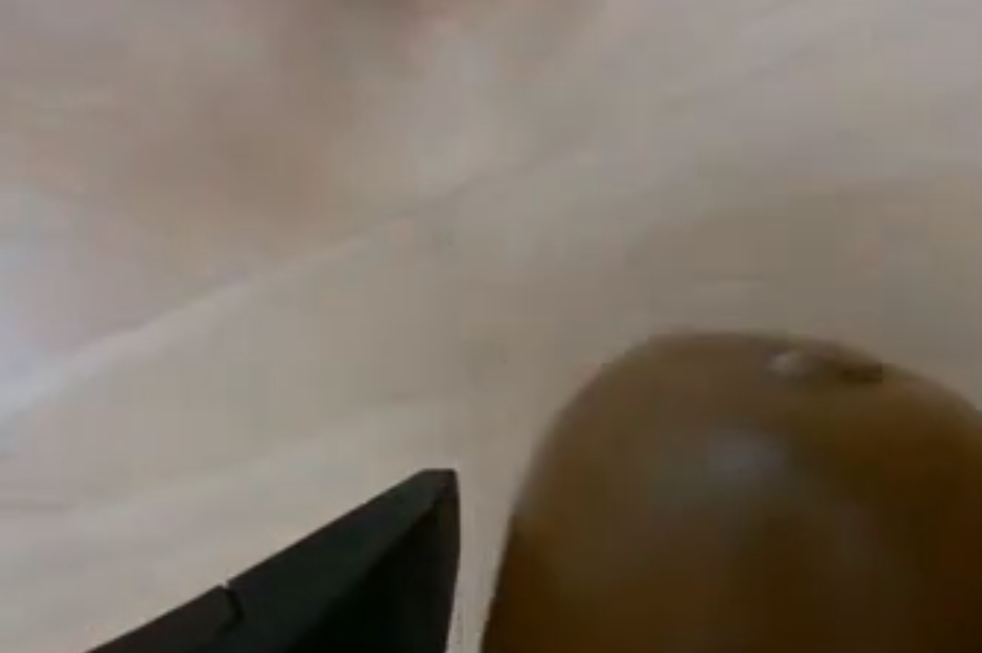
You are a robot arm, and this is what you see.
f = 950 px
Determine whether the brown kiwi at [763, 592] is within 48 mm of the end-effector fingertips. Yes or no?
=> Yes
